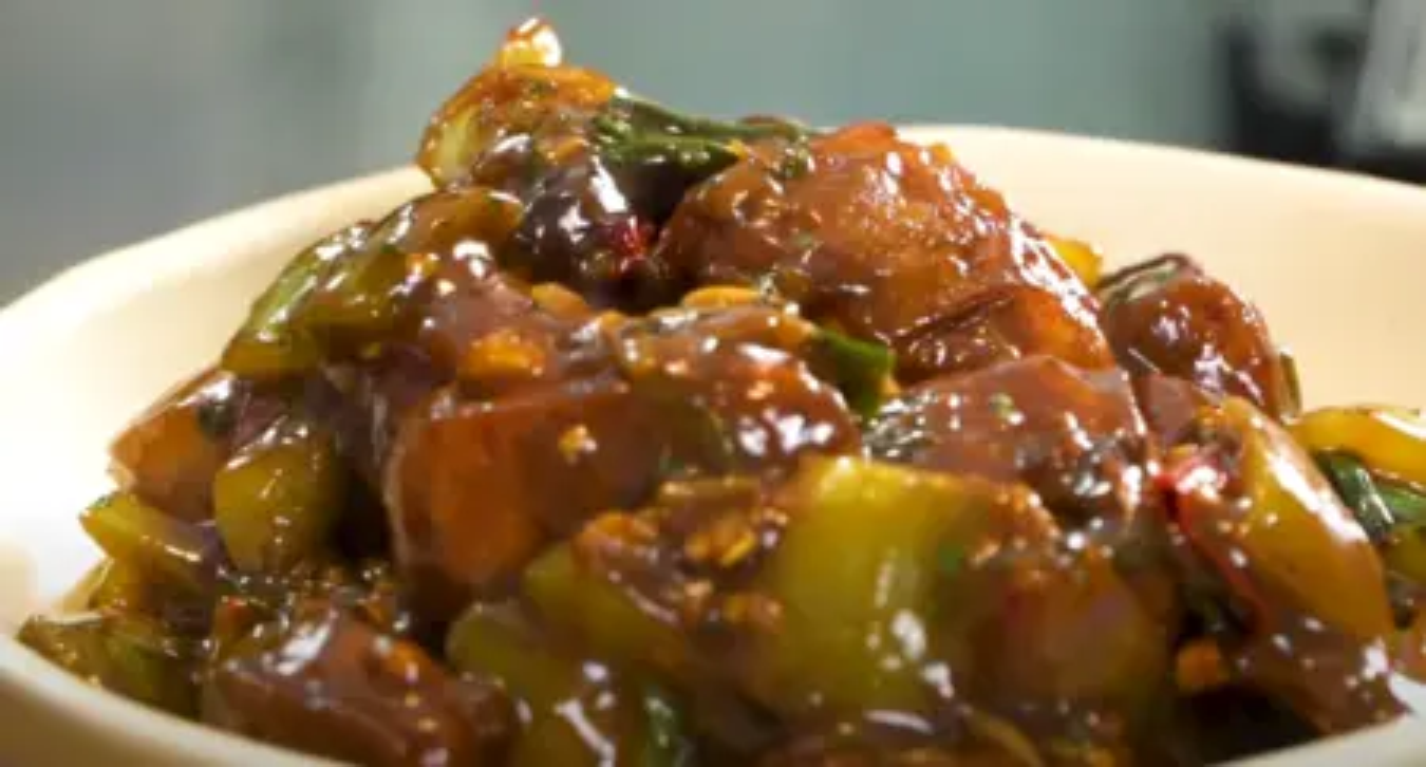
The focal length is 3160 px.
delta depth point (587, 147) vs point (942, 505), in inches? About 2.6 inches further away.
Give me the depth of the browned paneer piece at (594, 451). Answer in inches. Approximately 10.2 inches.
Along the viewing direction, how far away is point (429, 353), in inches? About 11.2 inches from the camera.
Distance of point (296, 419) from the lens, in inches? Estimated at 11.9 inches.
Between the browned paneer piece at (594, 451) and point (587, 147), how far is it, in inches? Roughly 2.6 inches in a straight line.
